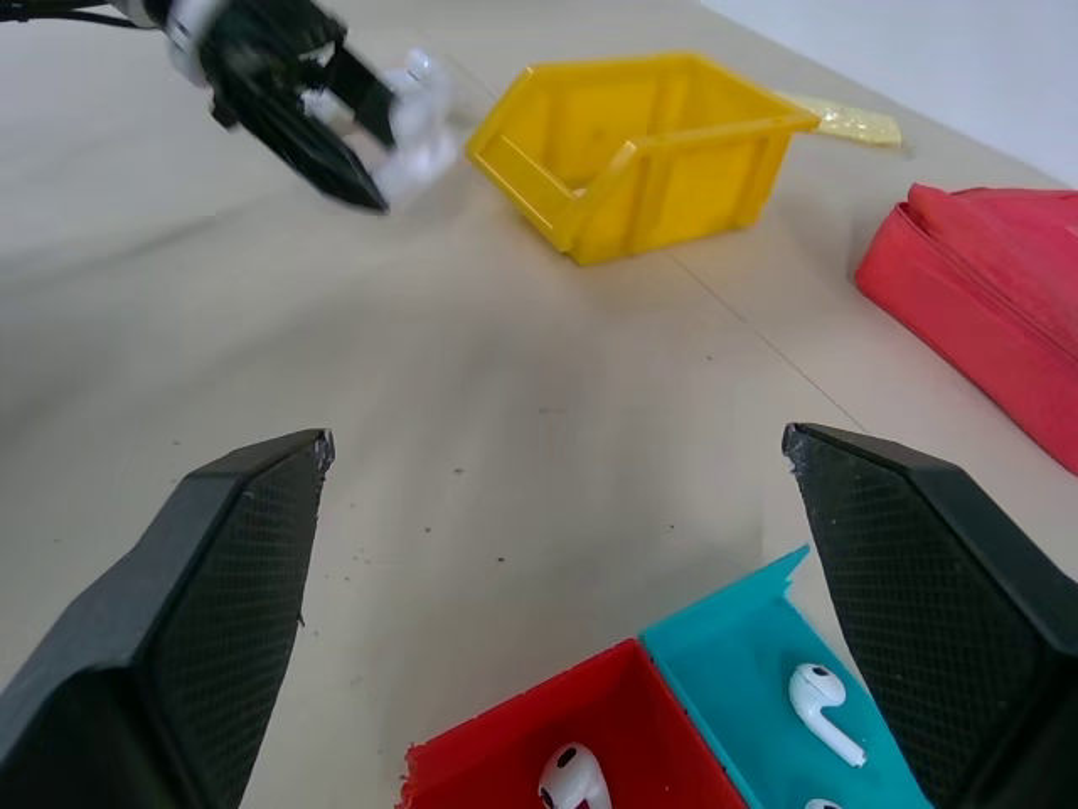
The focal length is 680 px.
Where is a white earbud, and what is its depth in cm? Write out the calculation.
Pixel: (570, 782)
Endpoints: (541, 776), (602, 776)
Size in the image = 602 - 541 = 61 px
Physical size ≈ 1.8 cm
Depth = focal length × physical size / size in the image = 680 × 1.8 / 61 = 20.1 cm
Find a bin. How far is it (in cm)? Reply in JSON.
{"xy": [627, 155], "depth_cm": 36.0}
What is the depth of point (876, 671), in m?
0.078
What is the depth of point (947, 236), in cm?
38.3
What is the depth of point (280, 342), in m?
0.334
